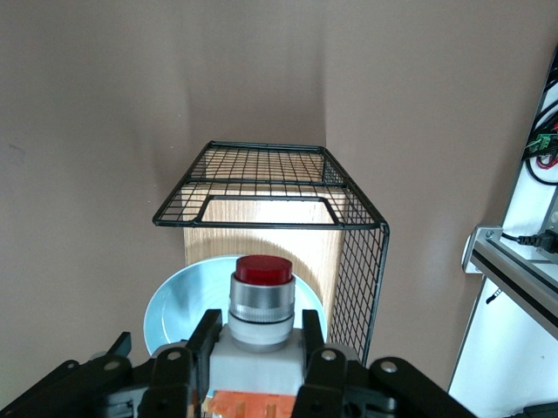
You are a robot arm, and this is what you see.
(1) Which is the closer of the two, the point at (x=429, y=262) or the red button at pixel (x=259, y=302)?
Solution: The red button at pixel (x=259, y=302) is nearer.
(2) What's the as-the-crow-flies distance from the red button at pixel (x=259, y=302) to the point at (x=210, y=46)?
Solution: About 364 millimetres apart.
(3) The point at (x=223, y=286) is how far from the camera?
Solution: Roughly 339 millimetres.
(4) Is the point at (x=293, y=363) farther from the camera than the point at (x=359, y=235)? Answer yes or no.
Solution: no
